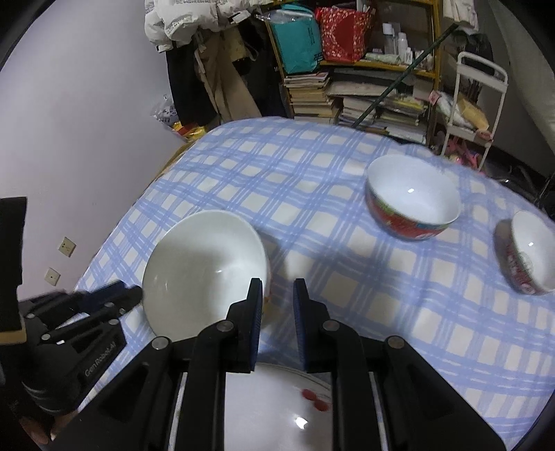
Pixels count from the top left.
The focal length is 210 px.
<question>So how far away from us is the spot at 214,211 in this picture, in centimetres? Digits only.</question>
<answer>20.3</answer>
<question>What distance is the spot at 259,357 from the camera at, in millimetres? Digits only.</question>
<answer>180</answer>
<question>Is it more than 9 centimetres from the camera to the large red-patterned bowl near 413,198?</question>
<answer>Yes.</answer>
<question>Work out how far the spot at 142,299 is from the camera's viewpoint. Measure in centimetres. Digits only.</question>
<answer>16.0</answer>
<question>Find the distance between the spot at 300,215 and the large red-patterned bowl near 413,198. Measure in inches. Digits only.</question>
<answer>5.8</answer>
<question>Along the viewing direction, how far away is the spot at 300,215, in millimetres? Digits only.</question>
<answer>252</answer>
